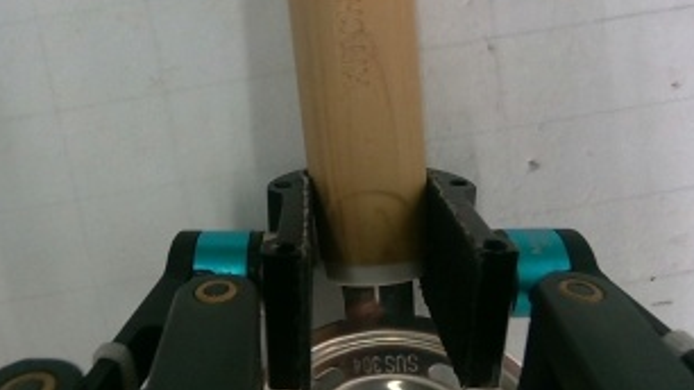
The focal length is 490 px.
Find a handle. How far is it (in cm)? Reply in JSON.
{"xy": [357, 57], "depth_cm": 7.7}
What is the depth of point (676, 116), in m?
0.107
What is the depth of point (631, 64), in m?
0.106
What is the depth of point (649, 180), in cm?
10.9
